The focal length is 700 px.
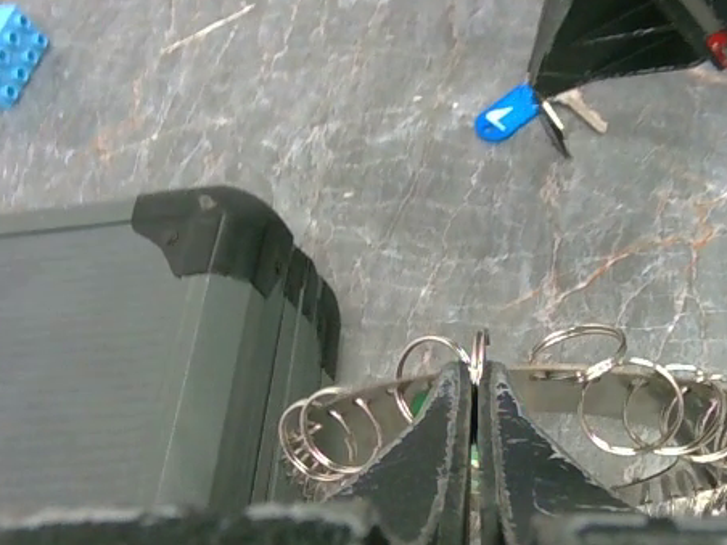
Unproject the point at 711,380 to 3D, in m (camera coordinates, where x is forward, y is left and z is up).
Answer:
(0.257, -0.138, -0.043)

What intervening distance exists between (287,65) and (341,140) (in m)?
0.079

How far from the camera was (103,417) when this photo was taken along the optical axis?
23.5cm

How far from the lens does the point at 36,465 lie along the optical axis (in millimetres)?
233

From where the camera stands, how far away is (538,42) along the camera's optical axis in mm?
280

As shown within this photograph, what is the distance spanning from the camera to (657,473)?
0.852ft

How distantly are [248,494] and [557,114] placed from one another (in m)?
0.249

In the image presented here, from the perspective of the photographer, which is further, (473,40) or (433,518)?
(473,40)

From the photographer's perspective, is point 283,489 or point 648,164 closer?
point 283,489

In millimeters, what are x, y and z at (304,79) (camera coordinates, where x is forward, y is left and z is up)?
(440, 34, 118)

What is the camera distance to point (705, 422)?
0.250m

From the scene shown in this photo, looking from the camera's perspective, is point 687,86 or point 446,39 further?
point 446,39

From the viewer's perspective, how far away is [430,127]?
15.39 inches

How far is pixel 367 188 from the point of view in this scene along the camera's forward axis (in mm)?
383

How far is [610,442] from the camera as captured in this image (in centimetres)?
27.3

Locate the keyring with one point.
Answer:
(549, 376)

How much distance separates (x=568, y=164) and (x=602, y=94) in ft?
0.167

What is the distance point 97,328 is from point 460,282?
0.159 meters
